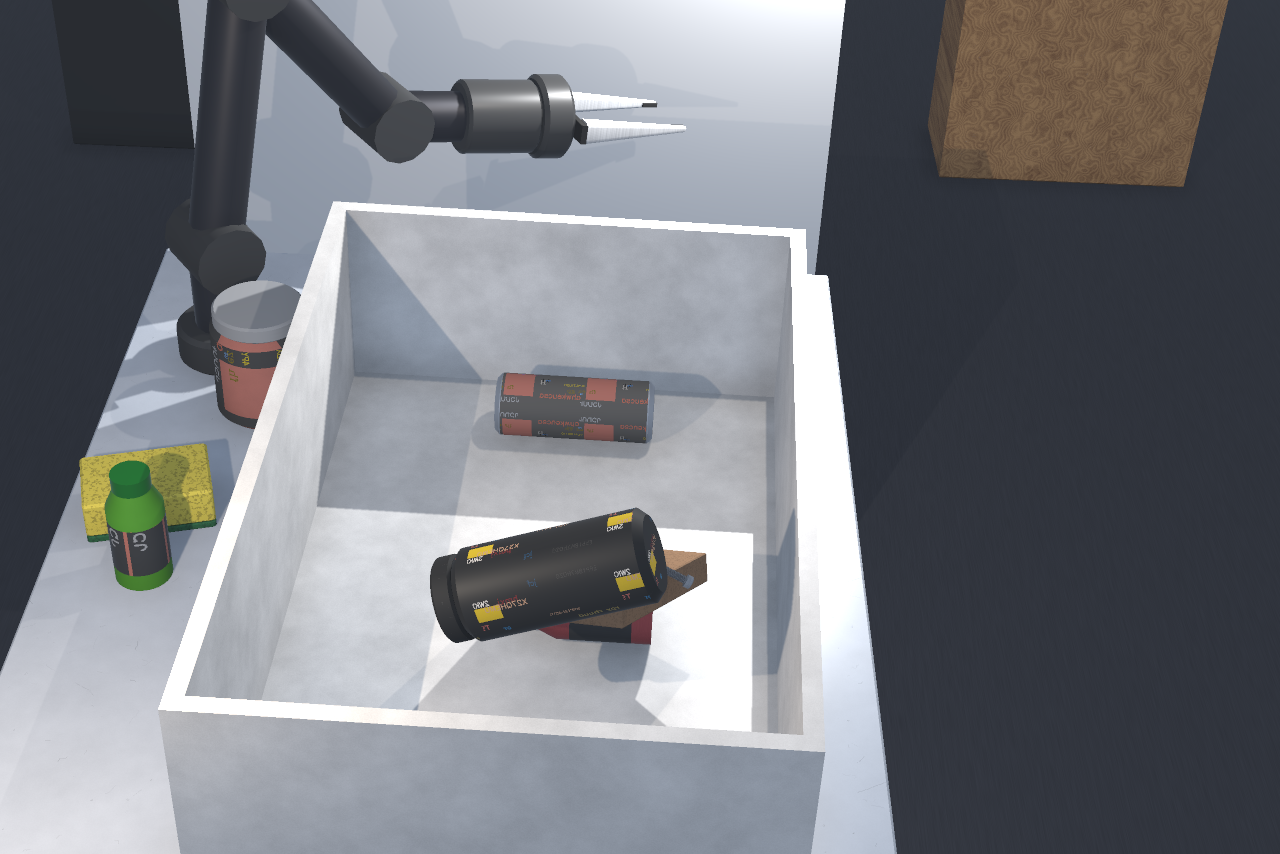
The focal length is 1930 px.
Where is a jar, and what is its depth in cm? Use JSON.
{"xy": [248, 344], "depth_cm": 160.5}
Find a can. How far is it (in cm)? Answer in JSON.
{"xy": [574, 407], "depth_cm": 162.7}
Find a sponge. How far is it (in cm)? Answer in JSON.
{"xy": [169, 477], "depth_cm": 154.5}
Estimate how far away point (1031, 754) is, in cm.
234.2
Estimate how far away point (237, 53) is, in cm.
156.9
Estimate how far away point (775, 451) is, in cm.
164.9
